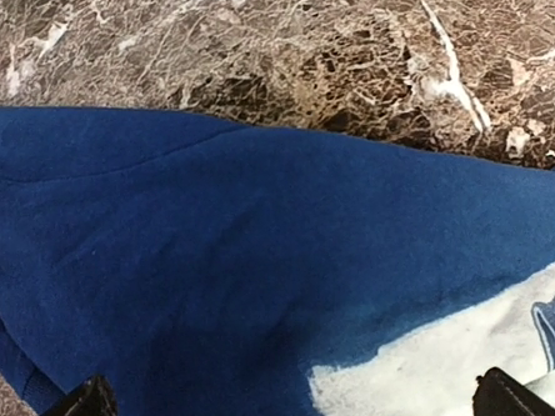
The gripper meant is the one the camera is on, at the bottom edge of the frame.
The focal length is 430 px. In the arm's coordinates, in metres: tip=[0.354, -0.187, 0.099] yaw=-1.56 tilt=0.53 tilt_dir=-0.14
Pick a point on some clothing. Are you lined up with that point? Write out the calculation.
Clothing: pixel (290, 299)
Spot straight below the gripper: (286, 357)
Offset right in the picture ≈ 0.001 m
Offset up in the picture ≈ 0.018 m
Picture right, in the arm's axes = (cos(yaw), sin(yaw)) = (cos(-1.56), sin(-1.56)) = (0.011, -1.000)
Picture up, in the arm's axes = (-sin(yaw), cos(yaw)) = (1.000, 0.011)
Move = offset right · picture right + offset up · picture up = 0.001 · (0.011, -1.000) + 0.018 · (1.000, 0.011) = (0.018, -0.001) m
New position = tip + move = (0.354, -0.187) + (0.018, -0.001) = (0.372, -0.188) m
Distance to move = √(0.018² + (-0.001)²) = 0.018 m
Lined up (within 0.02 m)? 0.018 < 0.02, so yes
